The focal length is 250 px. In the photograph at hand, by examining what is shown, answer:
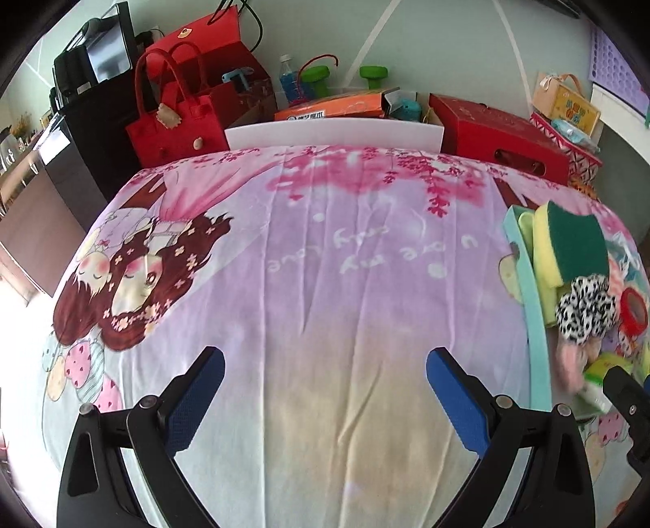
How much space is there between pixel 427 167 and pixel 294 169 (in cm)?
19.4

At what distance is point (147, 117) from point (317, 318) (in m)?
0.601

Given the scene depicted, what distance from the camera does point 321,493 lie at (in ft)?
0.389

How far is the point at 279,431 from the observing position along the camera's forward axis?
14.6 cm

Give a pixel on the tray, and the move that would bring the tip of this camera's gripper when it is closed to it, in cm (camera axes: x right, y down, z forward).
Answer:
[528,292], offset (18.9, -2.3, 4.3)

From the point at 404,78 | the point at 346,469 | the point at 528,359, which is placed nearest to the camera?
the point at 346,469

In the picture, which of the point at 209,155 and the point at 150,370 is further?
the point at 209,155

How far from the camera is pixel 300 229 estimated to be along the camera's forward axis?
25.7 centimetres

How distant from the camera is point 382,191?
0.940ft

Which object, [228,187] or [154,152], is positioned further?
[154,152]

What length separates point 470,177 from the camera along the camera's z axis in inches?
11.85

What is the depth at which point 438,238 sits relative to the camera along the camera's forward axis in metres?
0.237

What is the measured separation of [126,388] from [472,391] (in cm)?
26.0

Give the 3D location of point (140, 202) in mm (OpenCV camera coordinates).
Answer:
(-309, -131, 324)

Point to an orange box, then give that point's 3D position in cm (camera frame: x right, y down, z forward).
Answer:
[329,109], at (1.1, -31.6, 38.8)

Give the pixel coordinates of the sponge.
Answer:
(569,243)

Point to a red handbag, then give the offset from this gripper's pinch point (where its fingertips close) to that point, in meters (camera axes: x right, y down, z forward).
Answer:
[175,122], offset (-0.324, -0.379, 0.263)

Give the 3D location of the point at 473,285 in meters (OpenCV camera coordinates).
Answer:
(0.137, 0.006, 0.200)

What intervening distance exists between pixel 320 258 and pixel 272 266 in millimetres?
45

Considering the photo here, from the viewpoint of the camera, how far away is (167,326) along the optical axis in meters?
0.198

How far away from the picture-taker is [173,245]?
0.259 metres
